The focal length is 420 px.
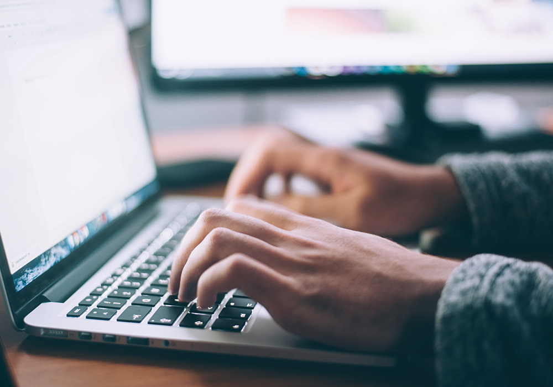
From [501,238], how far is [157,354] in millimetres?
382

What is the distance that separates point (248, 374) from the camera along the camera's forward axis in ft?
0.96

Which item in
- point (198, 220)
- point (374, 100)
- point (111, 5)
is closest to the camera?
point (198, 220)

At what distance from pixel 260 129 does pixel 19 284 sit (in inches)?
31.2

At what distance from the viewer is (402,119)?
87cm

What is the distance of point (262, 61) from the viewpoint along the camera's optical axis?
0.73 metres

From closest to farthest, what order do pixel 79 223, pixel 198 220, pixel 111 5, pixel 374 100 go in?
pixel 198 220, pixel 79 223, pixel 111 5, pixel 374 100

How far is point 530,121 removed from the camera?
0.89 metres

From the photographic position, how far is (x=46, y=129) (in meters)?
0.38

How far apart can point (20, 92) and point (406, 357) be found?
1.22 ft

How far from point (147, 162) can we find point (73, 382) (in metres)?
0.36

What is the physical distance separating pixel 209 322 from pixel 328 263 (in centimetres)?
10

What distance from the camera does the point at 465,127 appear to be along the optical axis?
32.1 inches

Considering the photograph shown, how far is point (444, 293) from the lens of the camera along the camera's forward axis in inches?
11.5

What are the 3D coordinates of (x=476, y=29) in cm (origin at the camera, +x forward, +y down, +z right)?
(73, -28, 34)

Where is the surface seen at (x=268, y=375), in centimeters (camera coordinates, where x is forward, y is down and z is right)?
(29, 13, -1)

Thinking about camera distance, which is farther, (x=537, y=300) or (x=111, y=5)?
(x=111, y=5)

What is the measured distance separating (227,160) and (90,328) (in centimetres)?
48

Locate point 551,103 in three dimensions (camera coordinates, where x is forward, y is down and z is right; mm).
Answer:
(1347, -285, 873)

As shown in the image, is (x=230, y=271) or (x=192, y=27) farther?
(x=192, y=27)

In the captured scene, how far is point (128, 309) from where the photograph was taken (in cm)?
33

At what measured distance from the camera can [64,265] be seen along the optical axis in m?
0.38

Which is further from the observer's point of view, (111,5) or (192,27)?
(192,27)
